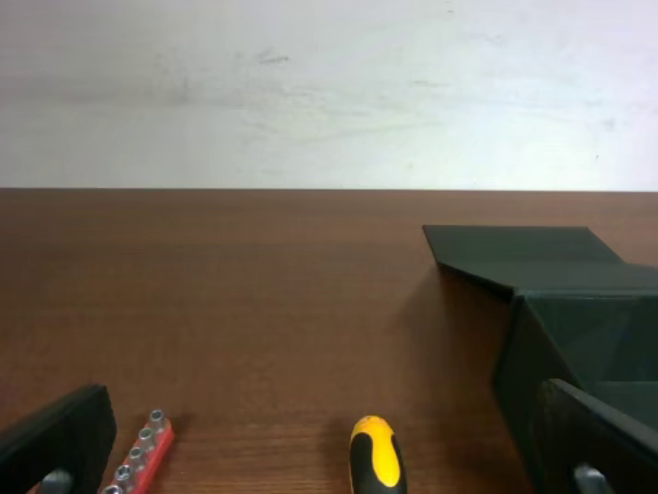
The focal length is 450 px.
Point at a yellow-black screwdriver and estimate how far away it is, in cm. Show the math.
Position in the image: (377, 474)
Edges: (350, 454), (400, 454)
Apparent size = 400 - 350 = 50 px
Real size: about 2.8 cm
Distance from the camera = focal length * real size / apparent size = 450 * 2.8 / 50 = 25.2 cm
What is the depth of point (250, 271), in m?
0.449
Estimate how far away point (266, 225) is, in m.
0.532
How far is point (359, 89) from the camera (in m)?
0.569
